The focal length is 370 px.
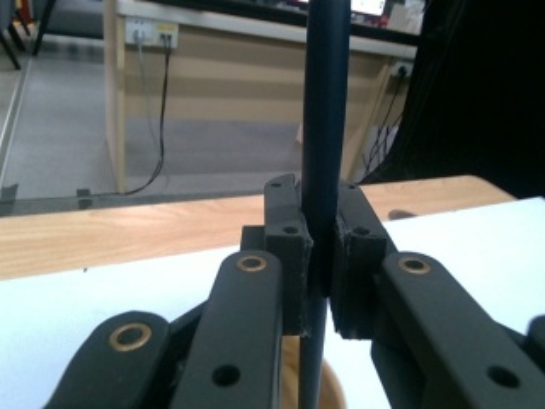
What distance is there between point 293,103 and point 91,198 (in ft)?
3.131

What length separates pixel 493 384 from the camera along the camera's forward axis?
1.84 inches

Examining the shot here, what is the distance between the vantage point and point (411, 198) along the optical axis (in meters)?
0.490

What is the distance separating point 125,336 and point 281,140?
7.767 feet

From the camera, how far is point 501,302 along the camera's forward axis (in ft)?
1.029

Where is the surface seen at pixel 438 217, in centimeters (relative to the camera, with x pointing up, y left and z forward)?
(-1.5, -19.0, 42.3)

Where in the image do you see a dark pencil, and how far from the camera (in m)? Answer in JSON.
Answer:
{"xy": [324, 126], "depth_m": 0.081}

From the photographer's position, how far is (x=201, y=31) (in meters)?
1.321

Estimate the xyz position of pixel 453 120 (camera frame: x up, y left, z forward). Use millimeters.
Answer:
(312, -671, 1363)

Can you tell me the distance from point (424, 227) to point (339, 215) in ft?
1.115

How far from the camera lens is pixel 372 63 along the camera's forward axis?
66.36 inches

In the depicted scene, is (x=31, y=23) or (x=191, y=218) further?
(x=31, y=23)

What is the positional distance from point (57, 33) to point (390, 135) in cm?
299.9

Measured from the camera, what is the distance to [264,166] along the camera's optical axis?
6.650 ft

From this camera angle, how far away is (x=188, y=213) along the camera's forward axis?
365 millimetres

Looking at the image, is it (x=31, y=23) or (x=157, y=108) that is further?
(x=31, y=23)

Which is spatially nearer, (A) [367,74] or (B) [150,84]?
(B) [150,84]

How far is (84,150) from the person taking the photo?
5.990 ft
